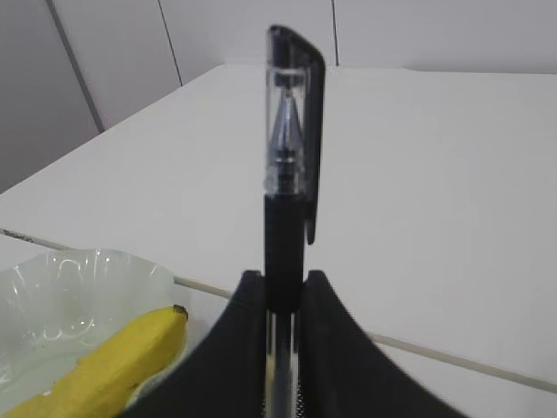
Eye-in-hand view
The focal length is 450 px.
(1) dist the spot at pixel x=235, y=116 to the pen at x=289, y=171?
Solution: 660 mm
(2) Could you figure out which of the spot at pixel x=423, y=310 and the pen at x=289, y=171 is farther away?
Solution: the spot at pixel x=423, y=310
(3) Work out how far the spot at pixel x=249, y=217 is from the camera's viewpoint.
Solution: 495 mm
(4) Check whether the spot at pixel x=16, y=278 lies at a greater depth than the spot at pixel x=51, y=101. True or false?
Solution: false
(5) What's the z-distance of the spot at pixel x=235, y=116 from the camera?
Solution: 741 mm
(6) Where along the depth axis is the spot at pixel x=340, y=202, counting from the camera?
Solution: 495 mm
